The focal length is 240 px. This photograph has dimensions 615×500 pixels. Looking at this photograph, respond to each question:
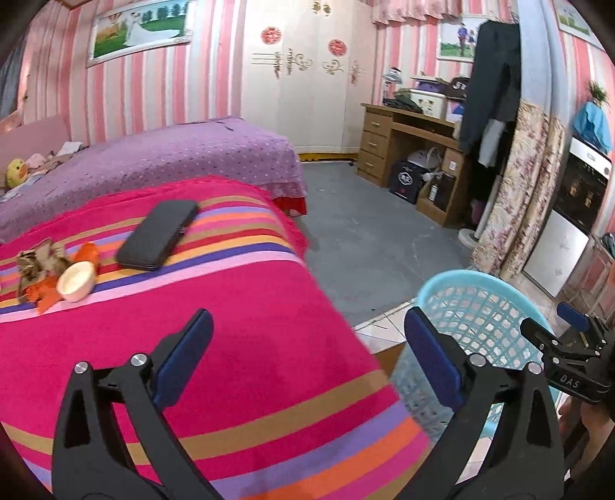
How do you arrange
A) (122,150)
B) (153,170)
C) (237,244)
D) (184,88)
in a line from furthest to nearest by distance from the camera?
(184,88), (122,150), (153,170), (237,244)

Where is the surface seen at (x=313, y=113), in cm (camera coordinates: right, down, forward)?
(6.3, -140.8, 228.5)

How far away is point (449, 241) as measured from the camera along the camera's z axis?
1356 millimetres

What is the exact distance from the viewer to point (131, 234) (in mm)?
267

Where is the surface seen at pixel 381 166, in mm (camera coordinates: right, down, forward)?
(662, -695, 1961)

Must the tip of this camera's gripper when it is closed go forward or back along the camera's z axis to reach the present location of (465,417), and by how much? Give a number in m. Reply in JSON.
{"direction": "back", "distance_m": 0.091}

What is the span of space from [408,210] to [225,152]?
1.372m

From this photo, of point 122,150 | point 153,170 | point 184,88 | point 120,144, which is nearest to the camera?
point 153,170

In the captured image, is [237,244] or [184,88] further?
[184,88]

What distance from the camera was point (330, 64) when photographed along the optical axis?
2016 millimetres

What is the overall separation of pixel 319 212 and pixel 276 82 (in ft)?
4.893

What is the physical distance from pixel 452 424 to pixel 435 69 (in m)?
2.629

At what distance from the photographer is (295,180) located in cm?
106.4

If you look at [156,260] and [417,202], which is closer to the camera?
[156,260]

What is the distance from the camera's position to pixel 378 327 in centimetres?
80.8

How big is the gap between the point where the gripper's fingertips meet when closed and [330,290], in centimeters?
84.7

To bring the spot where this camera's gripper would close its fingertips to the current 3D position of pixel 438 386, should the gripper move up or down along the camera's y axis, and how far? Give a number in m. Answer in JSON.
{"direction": "down", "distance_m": 0.019}

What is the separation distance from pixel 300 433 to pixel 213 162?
3.208 ft

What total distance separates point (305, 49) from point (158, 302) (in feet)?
8.599

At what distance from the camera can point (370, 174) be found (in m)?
2.137

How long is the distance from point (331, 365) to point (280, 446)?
7.8 cm

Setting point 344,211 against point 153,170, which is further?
point 344,211

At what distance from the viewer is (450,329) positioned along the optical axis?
0.332 meters

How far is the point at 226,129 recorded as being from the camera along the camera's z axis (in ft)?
4.431

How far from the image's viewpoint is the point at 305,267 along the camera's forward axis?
0.298 meters

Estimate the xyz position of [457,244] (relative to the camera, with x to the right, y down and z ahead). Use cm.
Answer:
(97.5, 0.0, 132.7)

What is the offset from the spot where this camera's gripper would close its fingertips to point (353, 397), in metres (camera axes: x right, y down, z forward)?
(0.035, 0.079, 0.018)
